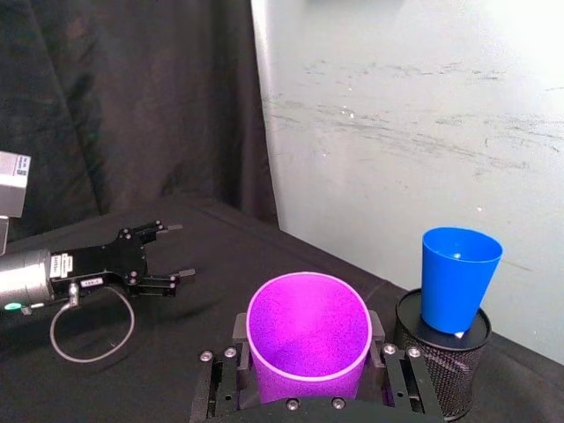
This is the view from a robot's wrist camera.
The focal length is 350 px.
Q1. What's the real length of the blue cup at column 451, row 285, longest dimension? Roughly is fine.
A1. 95 mm

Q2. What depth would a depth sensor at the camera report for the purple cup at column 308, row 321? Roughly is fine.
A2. 169 mm

